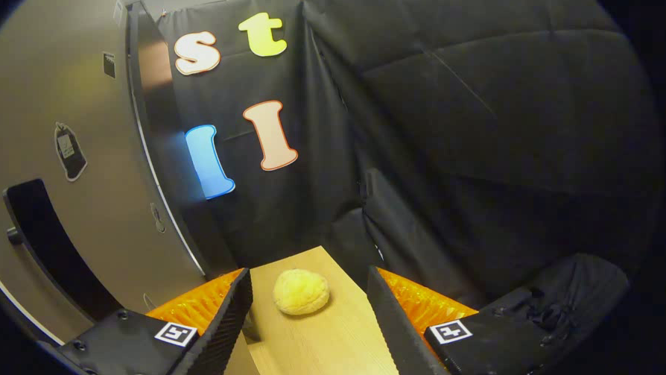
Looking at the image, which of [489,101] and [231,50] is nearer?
[489,101]

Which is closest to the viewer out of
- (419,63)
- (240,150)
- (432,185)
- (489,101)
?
(489,101)

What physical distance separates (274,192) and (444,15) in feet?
2.712

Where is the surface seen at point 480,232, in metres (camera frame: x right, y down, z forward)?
(0.388, 0.140, 0.533)

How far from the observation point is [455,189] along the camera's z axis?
55.0 cm

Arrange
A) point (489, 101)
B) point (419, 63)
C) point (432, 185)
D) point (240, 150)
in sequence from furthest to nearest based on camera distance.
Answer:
1. point (240, 150)
2. point (432, 185)
3. point (419, 63)
4. point (489, 101)

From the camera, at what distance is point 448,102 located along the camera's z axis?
17.56 inches

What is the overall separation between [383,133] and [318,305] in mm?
598

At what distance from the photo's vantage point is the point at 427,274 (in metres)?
0.715

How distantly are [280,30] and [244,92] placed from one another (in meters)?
0.347

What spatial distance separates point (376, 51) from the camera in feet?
1.774

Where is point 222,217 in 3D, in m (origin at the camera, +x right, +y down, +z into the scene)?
(-0.403, 0.130, 0.806)

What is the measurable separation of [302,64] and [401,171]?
587 millimetres

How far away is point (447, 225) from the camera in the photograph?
2.043 feet

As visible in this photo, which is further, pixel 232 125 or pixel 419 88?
pixel 232 125

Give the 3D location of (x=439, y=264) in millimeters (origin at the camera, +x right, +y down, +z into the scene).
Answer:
(350, 285, 691)

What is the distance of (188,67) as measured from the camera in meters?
0.621

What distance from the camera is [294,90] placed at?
816 millimetres

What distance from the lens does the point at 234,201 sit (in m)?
0.815

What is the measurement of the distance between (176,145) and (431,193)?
26.07 inches

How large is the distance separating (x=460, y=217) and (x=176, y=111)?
81.0 cm

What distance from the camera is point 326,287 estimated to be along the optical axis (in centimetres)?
63.1

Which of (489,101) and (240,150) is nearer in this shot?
(489,101)
